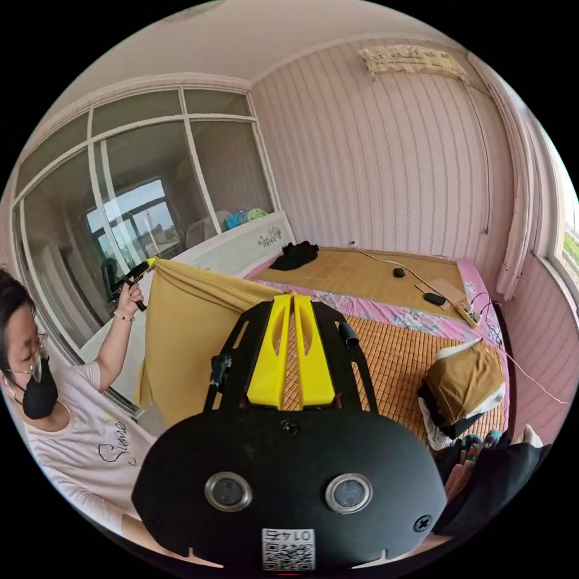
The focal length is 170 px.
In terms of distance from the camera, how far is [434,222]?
1044 mm

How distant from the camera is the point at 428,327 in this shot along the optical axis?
667 millimetres

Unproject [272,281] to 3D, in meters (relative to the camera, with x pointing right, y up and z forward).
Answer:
(-0.160, 0.122, 1.424)

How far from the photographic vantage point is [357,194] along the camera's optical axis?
131.9 cm

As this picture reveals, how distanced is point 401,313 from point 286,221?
5.331 feet

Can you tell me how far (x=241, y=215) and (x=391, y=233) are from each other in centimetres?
154.4

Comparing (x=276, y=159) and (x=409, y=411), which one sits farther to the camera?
(x=276, y=159)

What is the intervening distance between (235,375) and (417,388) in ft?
2.341

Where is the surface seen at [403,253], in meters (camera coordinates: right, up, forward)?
(1.017, 0.389, 1.318)

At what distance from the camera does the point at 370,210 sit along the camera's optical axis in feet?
4.409

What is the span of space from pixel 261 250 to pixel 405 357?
1.541 meters

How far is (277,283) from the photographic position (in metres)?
1.386

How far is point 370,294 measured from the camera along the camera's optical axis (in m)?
0.992

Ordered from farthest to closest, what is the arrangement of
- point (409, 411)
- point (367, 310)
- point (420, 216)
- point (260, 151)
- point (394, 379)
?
1. point (260, 151)
2. point (420, 216)
3. point (367, 310)
4. point (394, 379)
5. point (409, 411)

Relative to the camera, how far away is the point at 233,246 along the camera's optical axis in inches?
57.73

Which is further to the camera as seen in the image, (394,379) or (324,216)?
(324,216)

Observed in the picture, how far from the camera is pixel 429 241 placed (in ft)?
3.810

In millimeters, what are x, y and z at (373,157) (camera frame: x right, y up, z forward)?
(683, 1156, 1022)

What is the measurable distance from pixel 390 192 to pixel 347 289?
96.4cm

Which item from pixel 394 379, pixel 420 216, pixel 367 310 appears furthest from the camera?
pixel 420 216

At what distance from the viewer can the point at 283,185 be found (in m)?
1.673

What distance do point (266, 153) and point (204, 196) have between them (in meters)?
0.932

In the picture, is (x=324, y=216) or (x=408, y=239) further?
(x=324, y=216)
